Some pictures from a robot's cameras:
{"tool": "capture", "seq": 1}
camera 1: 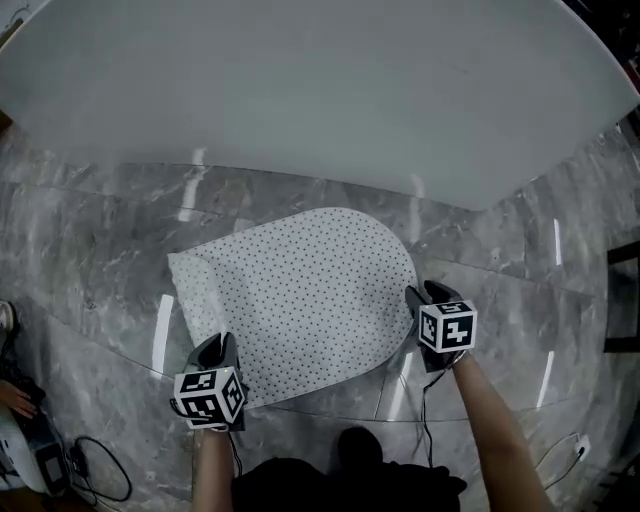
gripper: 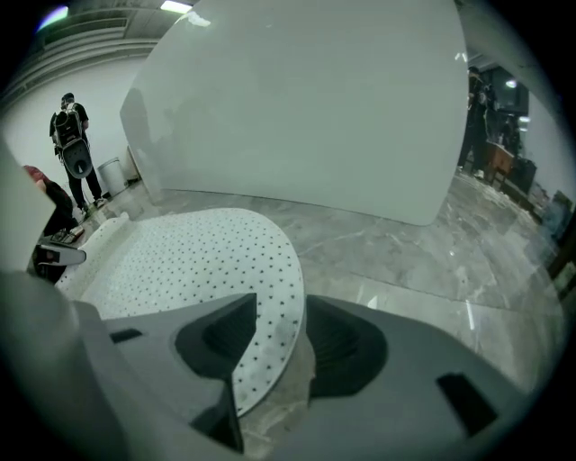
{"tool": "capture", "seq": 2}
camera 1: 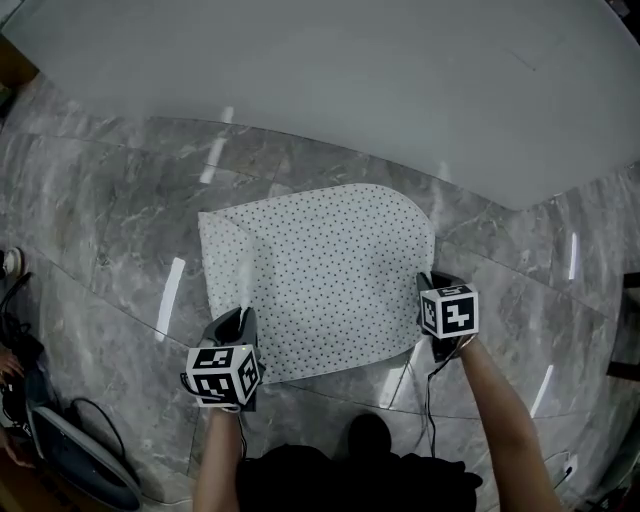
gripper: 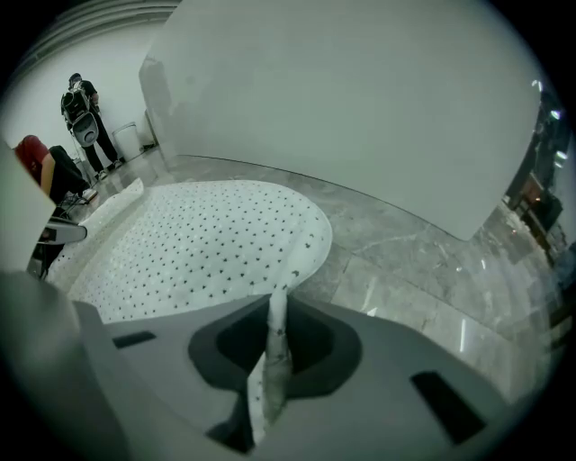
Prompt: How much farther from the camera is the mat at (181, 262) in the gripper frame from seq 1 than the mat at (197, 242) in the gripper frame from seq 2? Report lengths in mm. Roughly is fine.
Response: 28 mm

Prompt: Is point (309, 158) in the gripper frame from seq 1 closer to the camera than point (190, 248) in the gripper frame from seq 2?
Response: no

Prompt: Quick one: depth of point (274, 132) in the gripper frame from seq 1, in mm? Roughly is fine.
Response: about 214 mm

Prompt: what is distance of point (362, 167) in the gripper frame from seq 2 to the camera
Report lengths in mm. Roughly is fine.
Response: about 194 mm

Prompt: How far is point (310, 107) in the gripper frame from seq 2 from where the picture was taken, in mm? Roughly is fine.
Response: about 171 mm

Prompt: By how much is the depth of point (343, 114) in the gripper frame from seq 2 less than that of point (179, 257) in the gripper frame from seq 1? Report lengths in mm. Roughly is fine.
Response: 28 mm

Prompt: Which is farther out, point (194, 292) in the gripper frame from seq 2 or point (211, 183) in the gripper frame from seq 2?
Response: point (211, 183) in the gripper frame from seq 2

